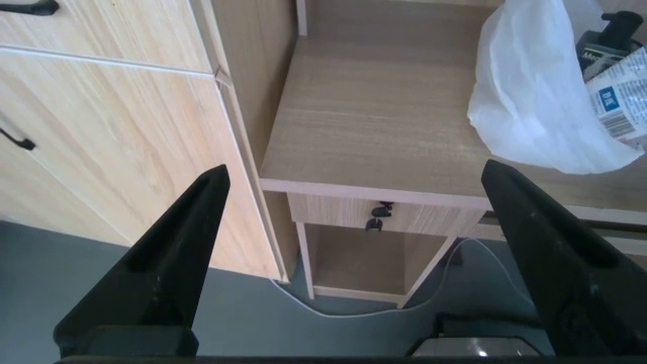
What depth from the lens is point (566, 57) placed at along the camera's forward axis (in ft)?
1.227

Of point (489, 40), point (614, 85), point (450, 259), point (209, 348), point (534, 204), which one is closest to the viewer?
point (534, 204)

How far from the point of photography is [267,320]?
0.991 meters

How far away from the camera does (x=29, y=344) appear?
99.5 cm

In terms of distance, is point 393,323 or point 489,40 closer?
point 489,40

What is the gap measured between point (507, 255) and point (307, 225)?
816 millimetres

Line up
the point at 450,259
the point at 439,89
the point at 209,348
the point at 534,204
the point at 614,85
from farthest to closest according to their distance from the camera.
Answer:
the point at 450,259 > the point at 209,348 > the point at 439,89 > the point at 614,85 > the point at 534,204

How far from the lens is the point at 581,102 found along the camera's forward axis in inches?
14.59

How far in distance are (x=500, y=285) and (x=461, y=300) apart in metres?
0.144

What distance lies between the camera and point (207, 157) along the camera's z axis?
0.505 metres

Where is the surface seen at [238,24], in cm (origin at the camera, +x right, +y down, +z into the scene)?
(-9.9, -19.6, 38.8)

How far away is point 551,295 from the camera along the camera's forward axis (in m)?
0.090

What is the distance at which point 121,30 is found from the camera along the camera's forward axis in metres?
0.343

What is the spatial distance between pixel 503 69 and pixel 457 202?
0.185m

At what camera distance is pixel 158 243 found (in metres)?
0.092

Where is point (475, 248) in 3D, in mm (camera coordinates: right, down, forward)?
(527, 202, 1103)

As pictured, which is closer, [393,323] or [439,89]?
[439,89]

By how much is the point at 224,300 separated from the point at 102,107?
73.8cm

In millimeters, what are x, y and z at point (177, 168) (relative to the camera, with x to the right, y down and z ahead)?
(-242, -34, 550)

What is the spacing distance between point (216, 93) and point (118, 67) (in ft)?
0.393

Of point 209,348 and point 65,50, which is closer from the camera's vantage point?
point 65,50

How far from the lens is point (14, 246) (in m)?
1.185

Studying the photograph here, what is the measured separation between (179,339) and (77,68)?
0.472 m
